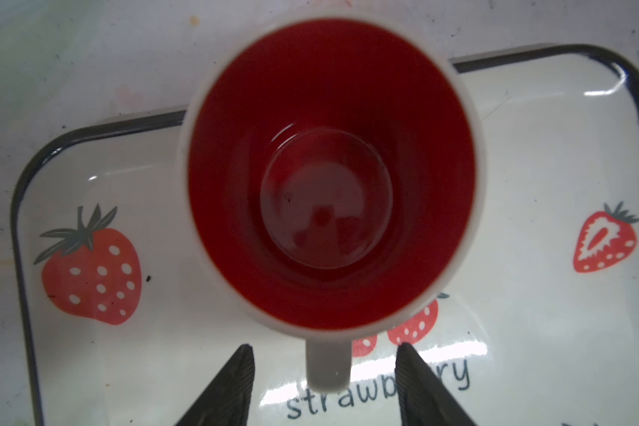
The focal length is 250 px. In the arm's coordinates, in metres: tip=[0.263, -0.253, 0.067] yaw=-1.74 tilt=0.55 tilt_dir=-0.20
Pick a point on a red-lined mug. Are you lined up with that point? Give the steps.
Red-lined mug: at (331, 166)
Spot straight below the gripper: (324, 362)
Offset right in the picture ≈ 0.005 m
Offset up in the picture ≈ 0.081 m
Picture right, in the arm's axes = (cos(yaw), sin(yaw)) = (cos(-1.74), sin(-1.74)) = (-0.168, -0.986)
Picture up, in the arm's axes = (-sin(yaw), cos(yaw)) = (0.986, -0.168)
Move = offset right × picture right + offset up × picture up = 0.005 × (-0.168, -0.986) + 0.081 × (0.986, -0.168) = (0.079, -0.019) m
Goal = tip + move = (0.263, -0.253) + (0.079, -0.019) = (0.342, -0.272) m
Length of the move = √(0.079² + (-0.019)²) = 0.081 m
Lined up (within 0.02 m)? 0.081 ≥ 0.02, so no
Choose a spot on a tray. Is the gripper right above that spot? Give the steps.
Tray: at (556, 342)
Spot straight below the gripper: (324, 362)
Offset right in the picture ≈ 0.139 m
Offset up in the picture ≈ -0.014 m (measured parallel to the ground, though from here the point appears above the landing spot)
Picture right, in the arm's axes = (cos(yaw), sin(yaw)) = (cos(-1.74), sin(-1.74)) = (-0.168, -0.986)
Picture up, in the arm's axes = (-sin(yaw), cos(yaw)) = (0.986, -0.168)
Move = offset right × picture right + offset up × picture up = 0.139 × (-0.168, -0.986) + (-0.014) × (0.986, -0.168) = (-0.037, -0.135) m
Goal = tip + move = (0.263, -0.253) + (-0.037, -0.135) = (0.226, -0.388) m
Length of the move = √((-0.037)² + (-0.135)²) = 0.140 m
Lined up (within 0.02 m)? 0.140 ≥ 0.02, so no
